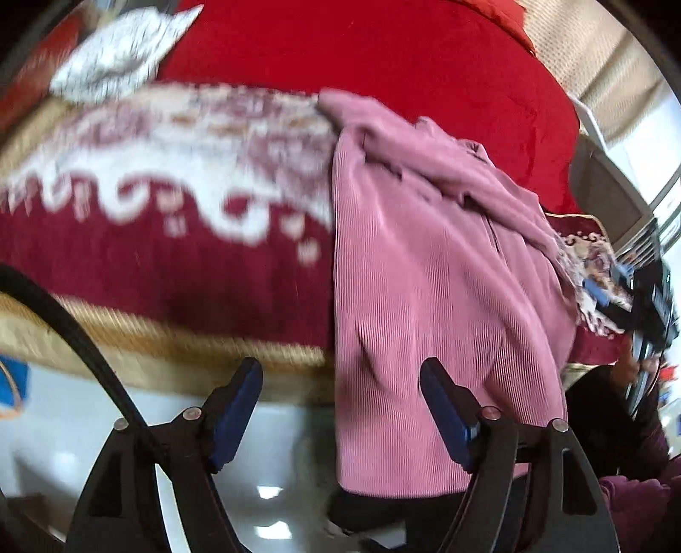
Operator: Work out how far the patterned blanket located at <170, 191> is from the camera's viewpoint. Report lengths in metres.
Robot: 0.166 metres
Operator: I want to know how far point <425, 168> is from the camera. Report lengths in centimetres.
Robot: 24.9 centimetres
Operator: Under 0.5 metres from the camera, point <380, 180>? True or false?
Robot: true
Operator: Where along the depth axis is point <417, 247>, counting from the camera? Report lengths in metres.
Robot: 0.206 metres
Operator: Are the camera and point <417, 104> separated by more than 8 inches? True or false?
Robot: true
